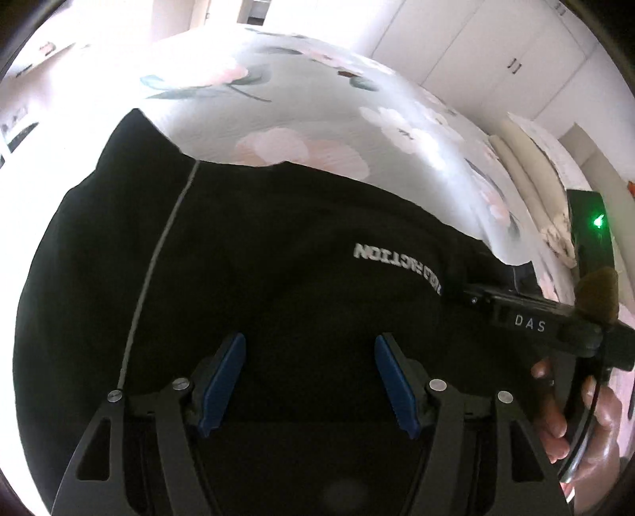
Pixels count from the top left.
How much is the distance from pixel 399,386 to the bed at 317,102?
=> 40.3 cm
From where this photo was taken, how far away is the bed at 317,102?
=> 33.2 cm
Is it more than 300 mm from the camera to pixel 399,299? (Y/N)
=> N
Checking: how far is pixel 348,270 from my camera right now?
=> 14.2 cm
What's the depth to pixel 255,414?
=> 10.5 cm
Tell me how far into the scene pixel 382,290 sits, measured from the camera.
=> 13.9 cm
